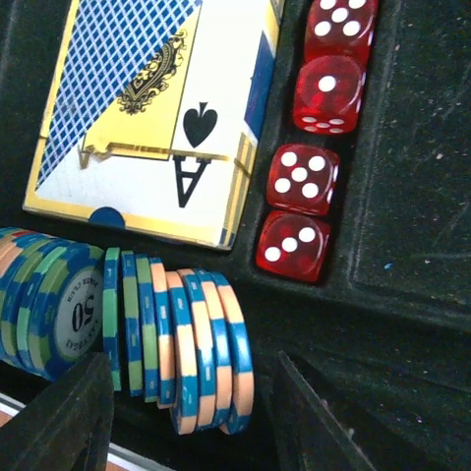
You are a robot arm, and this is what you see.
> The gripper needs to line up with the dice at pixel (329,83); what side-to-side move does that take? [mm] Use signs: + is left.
-34
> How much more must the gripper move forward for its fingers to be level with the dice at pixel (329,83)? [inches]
1.3
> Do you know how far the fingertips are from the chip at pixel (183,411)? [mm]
14
